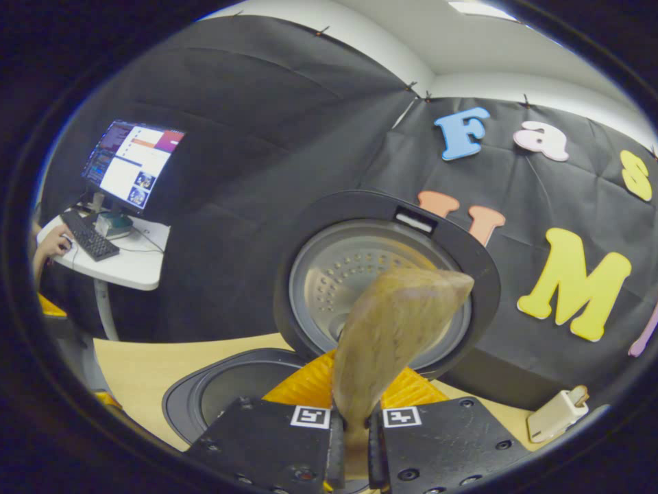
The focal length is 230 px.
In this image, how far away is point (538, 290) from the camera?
0.43 meters

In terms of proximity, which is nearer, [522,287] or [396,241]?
[396,241]

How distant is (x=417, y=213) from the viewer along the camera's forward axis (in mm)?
188

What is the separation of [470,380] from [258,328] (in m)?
1.04

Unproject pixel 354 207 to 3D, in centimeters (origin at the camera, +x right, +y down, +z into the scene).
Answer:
(2.5, -4.4, 21.8)

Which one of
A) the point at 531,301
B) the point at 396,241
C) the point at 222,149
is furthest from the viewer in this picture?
the point at 222,149

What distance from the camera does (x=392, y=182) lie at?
95.9 centimetres

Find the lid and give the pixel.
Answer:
(354, 274)

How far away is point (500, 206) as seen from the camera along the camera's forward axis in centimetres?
61.7

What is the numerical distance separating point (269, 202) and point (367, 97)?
2.610 feet

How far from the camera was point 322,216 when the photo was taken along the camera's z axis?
0.773 feet

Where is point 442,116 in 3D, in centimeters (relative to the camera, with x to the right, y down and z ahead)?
(58.4, -83.7, 92.7)

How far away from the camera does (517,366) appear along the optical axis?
1.249 feet

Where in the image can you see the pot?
(218, 390)

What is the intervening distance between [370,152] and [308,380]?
1166 mm

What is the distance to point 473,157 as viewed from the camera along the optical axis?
74.3cm

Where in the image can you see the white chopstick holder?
[556,414]

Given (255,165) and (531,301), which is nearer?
(531,301)

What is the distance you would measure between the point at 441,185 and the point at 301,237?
789 millimetres

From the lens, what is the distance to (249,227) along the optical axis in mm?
936
